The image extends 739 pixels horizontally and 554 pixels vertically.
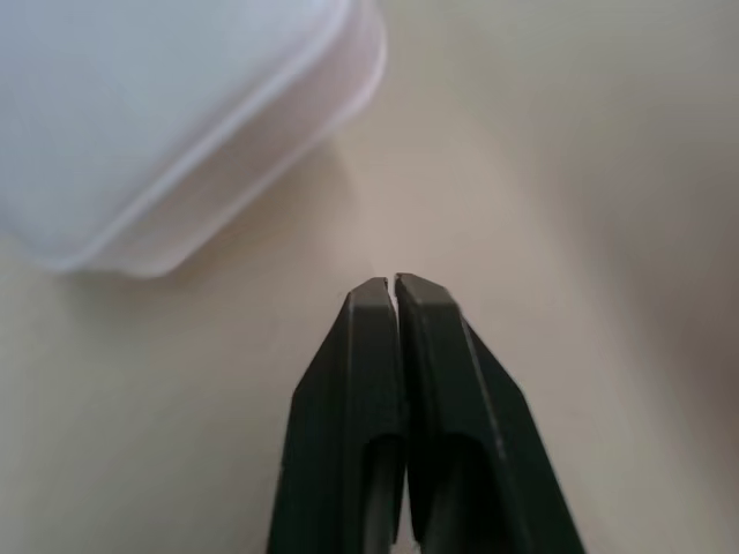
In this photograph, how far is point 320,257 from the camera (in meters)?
0.11

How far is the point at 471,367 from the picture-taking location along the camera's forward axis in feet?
0.21

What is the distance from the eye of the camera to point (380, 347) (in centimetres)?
6.7

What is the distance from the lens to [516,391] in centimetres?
6.4

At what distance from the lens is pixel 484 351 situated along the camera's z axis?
69mm

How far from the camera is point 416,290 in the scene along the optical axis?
0.264 feet

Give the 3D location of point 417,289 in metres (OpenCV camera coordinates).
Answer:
(0.010, 0.002, 0.081)

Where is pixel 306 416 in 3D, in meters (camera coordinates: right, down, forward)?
(-0.008, 0.019, 0.062)

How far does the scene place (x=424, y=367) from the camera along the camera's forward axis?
0.208 ft

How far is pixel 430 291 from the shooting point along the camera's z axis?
81 mm

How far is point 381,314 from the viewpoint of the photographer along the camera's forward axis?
7.4 centimetres
